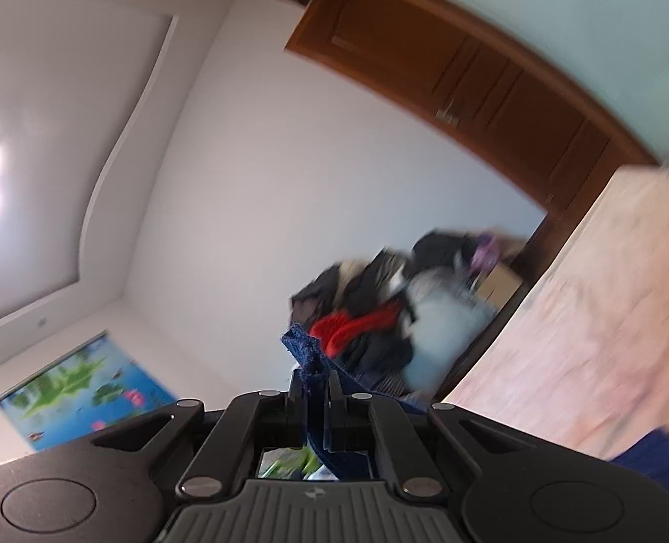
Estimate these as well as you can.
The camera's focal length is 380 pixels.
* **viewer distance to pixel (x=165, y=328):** 317.8 centimetres
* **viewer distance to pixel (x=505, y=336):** 56.9 centimetres
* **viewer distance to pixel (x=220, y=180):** 262.1 centimetres
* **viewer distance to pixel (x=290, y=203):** 250.2 centimetres
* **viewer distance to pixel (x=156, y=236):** 296.3 centimetres
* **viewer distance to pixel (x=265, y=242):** 263.0 centimetres
